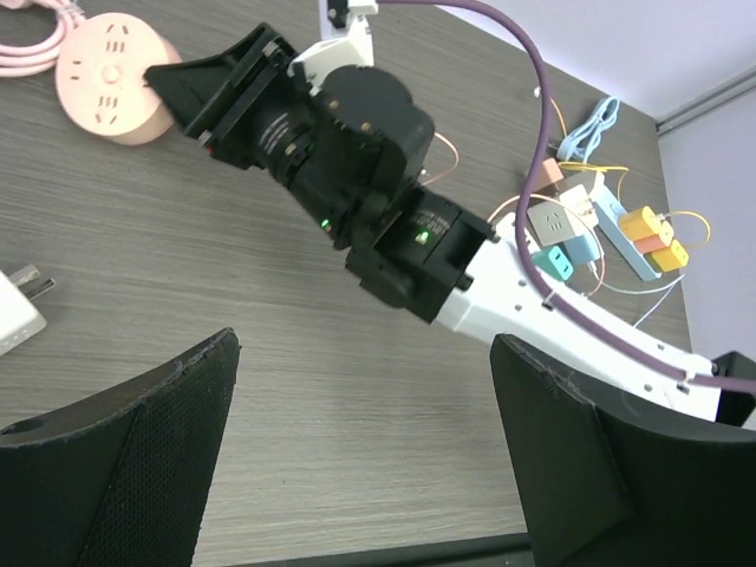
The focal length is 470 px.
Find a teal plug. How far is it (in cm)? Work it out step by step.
Location: (552, 260)
Opposite edges: (542, 250), (569, 277)
Size in the image = √((569 − 542)² + (277 − 250)²) = 38 px
True size ≈ 4.5 cm
Distance from the camera = focal length × true size / size in the image = 470 × 4.5 / 38 = 55.7 cm
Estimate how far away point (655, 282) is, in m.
0.765
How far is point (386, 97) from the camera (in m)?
0.265
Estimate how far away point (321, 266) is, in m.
0.484
